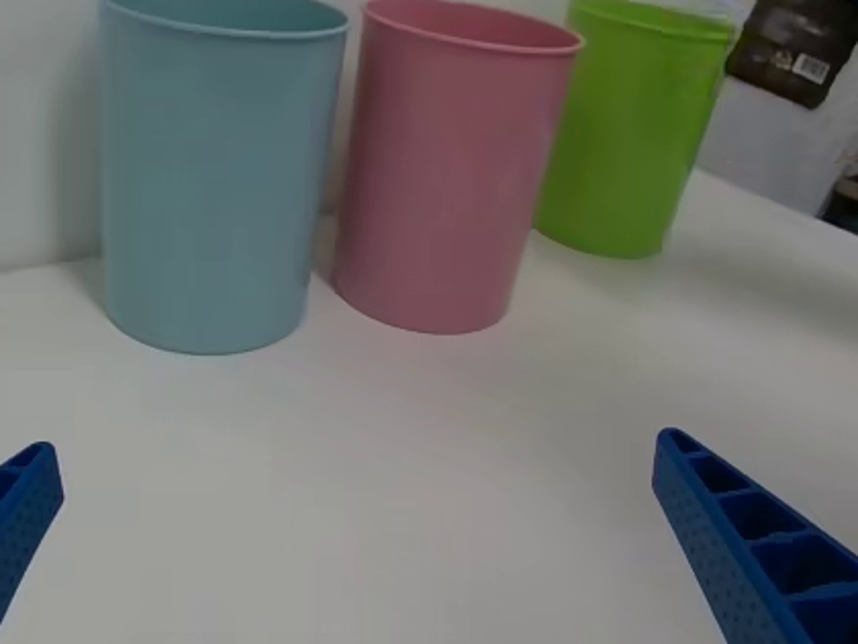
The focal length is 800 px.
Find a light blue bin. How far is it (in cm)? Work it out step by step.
Location: (215, 135)
Edge pixels: (103, 166), (325, 166)
Size in pixels = 325 - 103 = 222 px
Actual size: about 13.3 cm
Distance = focal length * actual size / size in pixels = 800 * 13.3 / 222 = 47.9 cm
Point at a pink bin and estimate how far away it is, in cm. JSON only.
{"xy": [450, 140], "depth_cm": 50.5}
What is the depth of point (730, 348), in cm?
60.2
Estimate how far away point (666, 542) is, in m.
0.42
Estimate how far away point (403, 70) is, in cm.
50.1
